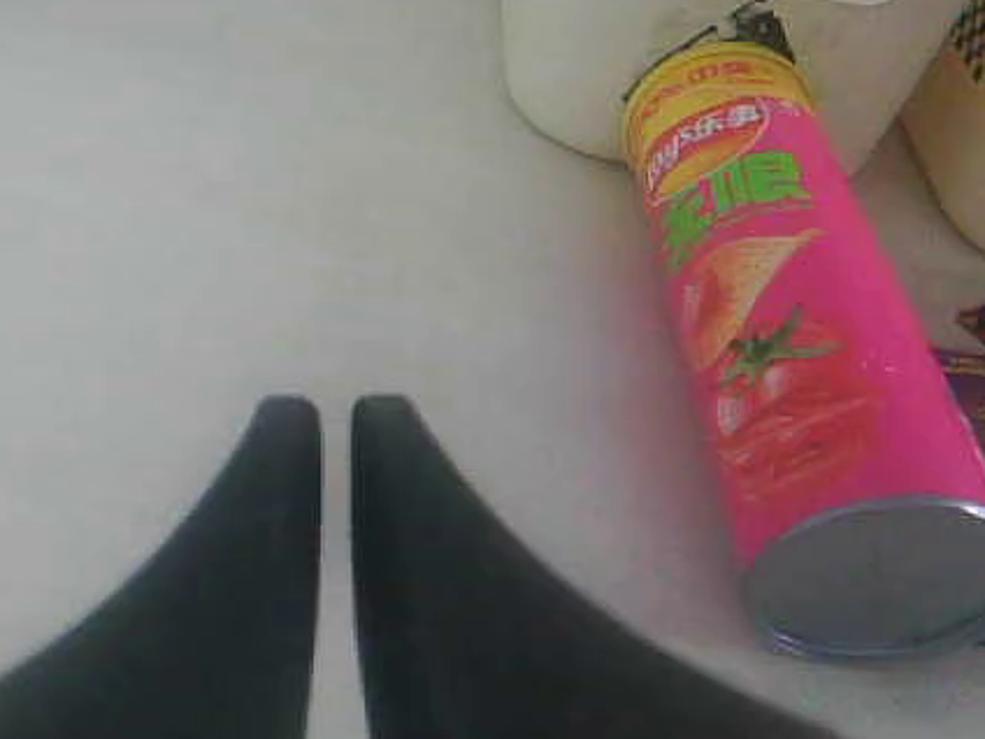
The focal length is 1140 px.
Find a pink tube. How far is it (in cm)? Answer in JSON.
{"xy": [788, 338], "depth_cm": 30.5}
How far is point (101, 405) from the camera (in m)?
0.333
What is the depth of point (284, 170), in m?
0.438
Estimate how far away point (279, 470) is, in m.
0.095
